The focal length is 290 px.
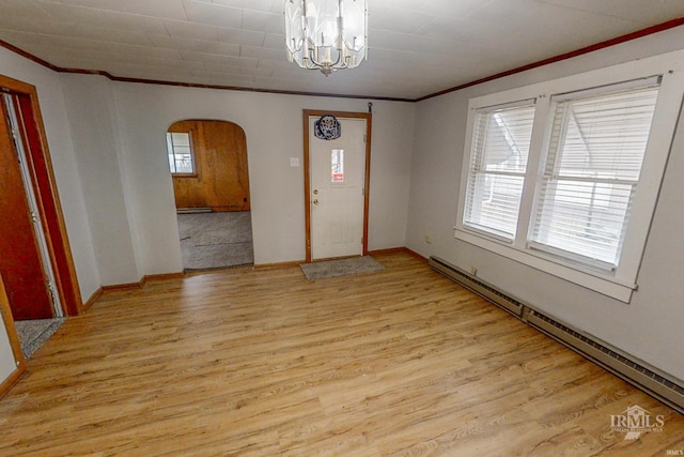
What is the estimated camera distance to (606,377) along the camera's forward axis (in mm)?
2125

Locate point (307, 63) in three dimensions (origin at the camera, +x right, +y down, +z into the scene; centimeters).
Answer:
(-17, -79, 142)

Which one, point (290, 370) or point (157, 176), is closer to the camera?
point (290, 370)

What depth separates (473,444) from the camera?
1640 millimetres

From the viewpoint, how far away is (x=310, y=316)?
9.71 ft

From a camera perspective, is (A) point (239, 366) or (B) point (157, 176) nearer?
(A) point (239, 366)

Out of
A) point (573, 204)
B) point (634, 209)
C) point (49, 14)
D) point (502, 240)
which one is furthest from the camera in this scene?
point (502, 240)

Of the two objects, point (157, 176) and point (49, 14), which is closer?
point (49, 14)

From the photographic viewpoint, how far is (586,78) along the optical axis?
2260 millimetres

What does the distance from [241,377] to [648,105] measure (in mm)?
3391

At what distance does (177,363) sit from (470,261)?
10.4ft

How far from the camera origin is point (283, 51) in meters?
2.36

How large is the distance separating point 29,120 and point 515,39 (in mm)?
3920

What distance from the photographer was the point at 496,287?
316 centimetres

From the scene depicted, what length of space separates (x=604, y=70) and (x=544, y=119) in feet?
1.62

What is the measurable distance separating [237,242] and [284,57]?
3.63m

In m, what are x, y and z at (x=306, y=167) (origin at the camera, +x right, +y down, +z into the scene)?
(-0.49, -0.84, 4.06)

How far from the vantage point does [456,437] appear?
66.4 inches

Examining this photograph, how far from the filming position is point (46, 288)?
110 inches

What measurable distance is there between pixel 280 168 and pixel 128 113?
5.79ft

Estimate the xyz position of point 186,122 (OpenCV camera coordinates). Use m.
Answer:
(-3.91, -2.66, 7.39)

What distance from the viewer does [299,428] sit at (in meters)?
1.73

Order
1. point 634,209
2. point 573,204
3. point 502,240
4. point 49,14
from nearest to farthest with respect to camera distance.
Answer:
1. point 49,14
2. point 634,209
3. point 573,204
4. point 502,240
